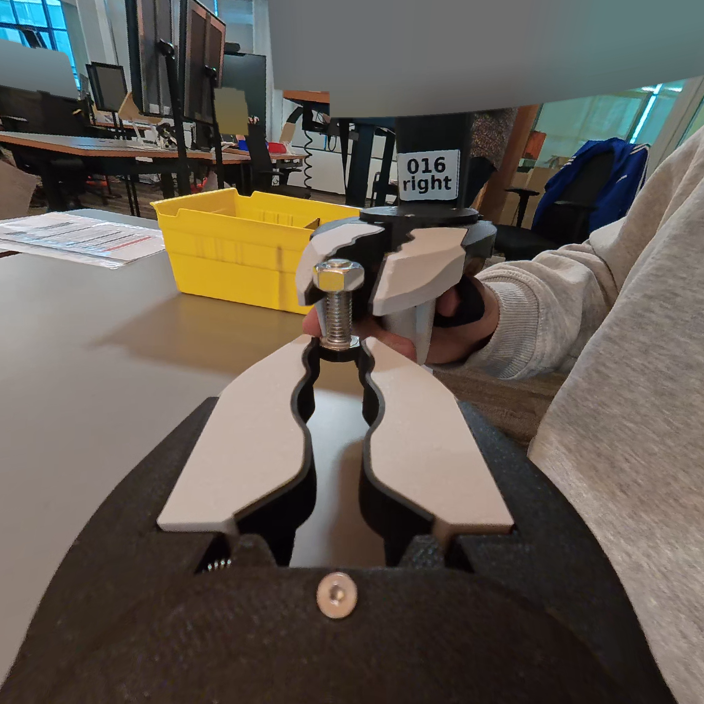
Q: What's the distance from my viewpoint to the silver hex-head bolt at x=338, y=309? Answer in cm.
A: 12.3 cm
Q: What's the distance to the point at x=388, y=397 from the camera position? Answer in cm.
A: 9.4 cm
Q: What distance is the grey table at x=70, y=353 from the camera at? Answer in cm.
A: 29.2 cm
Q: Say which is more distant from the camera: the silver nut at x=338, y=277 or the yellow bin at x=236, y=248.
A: the yellow bin
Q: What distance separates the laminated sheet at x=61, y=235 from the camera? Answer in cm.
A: 55.8 cm
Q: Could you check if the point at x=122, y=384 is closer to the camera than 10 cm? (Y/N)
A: N
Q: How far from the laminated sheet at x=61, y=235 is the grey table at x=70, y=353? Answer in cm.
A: 40.3 cm
